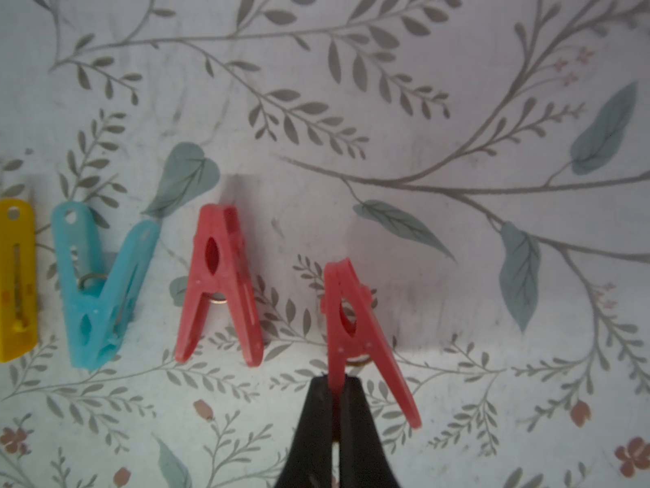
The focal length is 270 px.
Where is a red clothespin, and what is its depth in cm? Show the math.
Position in the image: (356, 338)
Edges: (328, 364), (385, 340)
Size in pixels = √((385 − 328)² + (364 − 340)²) = 62 px
True size ≈ 1.9 cm
Depth = focal length × true size / size in pixels = 270 × 1.9 / 62 = 8.3 cm
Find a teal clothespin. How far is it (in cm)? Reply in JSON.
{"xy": [98, 295], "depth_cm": 9.6}
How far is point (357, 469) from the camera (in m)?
0.060
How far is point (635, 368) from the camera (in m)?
0.108
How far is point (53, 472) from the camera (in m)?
0.120
